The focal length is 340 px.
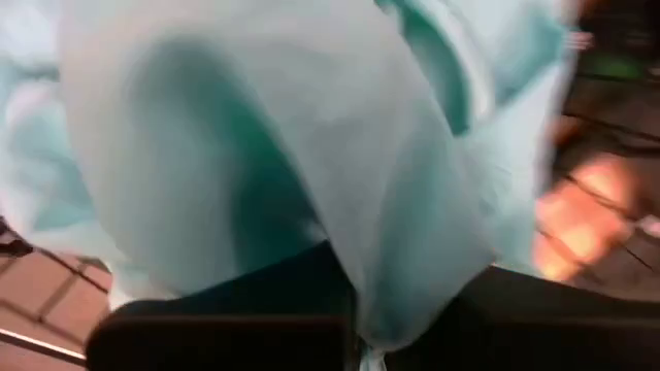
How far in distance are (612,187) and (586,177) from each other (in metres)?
0.03

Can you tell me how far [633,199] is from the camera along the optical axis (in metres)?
0.26

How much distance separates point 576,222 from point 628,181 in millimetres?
46

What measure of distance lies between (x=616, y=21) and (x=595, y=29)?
0.01m

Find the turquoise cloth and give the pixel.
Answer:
(363, 308)

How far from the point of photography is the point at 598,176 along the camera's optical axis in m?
0.25

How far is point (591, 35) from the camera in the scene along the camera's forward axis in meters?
0.19

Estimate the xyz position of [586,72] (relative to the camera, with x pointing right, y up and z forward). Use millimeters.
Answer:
(155, 70, 201)

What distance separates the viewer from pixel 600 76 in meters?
0.20

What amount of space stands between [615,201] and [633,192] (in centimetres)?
1.4

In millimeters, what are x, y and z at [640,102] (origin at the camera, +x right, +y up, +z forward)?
(197, 54, 211)

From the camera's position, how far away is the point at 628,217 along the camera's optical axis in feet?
0.90

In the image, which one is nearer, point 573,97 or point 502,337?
point 502,337

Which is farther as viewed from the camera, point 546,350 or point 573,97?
point 573,97

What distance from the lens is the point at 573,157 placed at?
23.7 cm

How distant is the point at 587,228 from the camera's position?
0.906 feet

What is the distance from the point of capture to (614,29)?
19.0 centimetres
